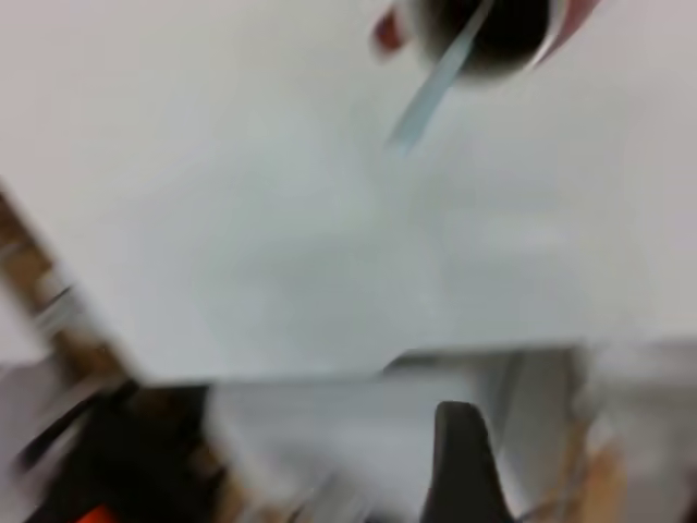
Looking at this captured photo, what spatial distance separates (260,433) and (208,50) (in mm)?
704

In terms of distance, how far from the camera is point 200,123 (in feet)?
1.874

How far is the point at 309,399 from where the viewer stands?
0.949 metres

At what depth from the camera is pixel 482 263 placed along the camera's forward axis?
1.678 feet

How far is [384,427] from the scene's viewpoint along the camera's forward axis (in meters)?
0.890

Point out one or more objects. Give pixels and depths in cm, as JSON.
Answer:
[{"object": "cup", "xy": [490, 26], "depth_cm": 37.2}]

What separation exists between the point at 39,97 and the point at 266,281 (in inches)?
11.25

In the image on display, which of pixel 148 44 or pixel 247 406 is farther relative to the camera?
pixel 247 406

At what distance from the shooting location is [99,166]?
67.0cm

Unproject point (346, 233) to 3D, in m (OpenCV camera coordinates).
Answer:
(0.003, -0.029, 0.561)

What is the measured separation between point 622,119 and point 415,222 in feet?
0.559

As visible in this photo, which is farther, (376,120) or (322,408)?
(322,408)

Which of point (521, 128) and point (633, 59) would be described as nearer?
point (633, 59)

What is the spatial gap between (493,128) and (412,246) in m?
0.127

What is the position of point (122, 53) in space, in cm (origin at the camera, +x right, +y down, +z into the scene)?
(-18.7, -18.2, 56.7)

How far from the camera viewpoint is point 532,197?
461 mm

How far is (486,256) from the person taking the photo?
0.506m

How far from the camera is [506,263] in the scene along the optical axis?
50.1 cm
